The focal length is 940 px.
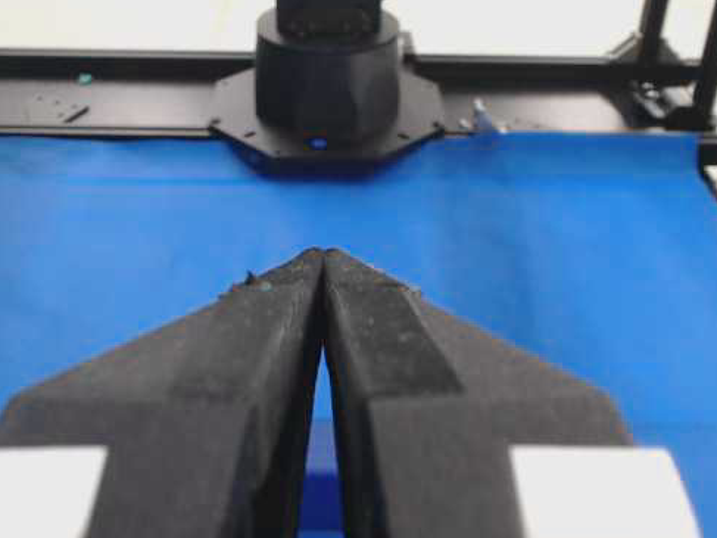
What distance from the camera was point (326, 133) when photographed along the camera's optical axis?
0.761m

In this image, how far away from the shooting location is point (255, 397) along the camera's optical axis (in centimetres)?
9.4

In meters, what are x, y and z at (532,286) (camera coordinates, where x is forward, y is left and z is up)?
(0.650, -0.119, -0.012)

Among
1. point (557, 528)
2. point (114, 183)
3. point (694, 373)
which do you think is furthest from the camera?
point (114, 183)

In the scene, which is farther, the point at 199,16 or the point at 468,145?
the point at 199,16

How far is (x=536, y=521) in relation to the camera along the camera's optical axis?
0.074 meters

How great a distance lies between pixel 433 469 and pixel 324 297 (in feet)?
0.254

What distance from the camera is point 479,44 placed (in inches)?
99.74

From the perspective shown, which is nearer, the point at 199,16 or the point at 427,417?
the point at 427,417

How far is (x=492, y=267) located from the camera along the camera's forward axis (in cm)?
66.7

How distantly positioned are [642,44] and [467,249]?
36.7cm

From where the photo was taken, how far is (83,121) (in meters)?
0.832

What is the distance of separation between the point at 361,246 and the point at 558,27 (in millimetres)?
2161

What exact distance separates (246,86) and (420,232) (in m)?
0.239

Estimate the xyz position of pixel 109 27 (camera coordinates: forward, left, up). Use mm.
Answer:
(2820, 763, 741)

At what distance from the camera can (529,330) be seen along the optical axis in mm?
612

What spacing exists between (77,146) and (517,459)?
0.742m

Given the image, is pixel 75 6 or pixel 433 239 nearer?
pixel 433 239

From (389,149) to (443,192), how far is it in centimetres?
5.6

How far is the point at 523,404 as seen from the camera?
0.284ft

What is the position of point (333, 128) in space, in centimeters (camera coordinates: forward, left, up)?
(75.9, 2.0, 11.4)

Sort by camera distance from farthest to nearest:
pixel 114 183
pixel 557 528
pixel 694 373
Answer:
pixel 114 183
pixel 694 373
pixel 557 528

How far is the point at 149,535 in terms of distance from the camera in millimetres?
73
